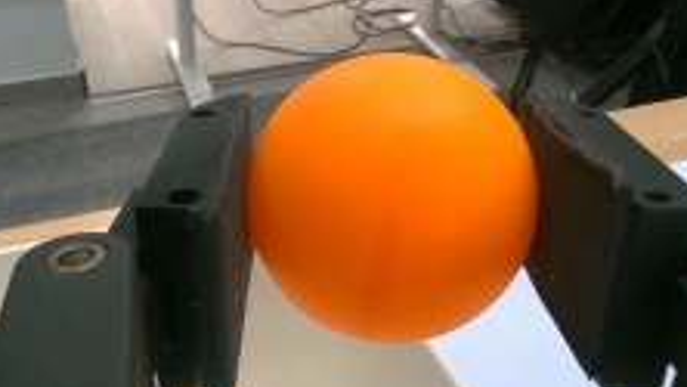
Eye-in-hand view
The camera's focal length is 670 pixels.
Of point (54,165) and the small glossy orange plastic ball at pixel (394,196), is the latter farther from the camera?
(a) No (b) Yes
(a)

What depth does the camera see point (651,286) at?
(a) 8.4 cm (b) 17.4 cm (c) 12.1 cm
(a)

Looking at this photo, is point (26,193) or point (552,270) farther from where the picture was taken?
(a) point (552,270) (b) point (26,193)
(b)

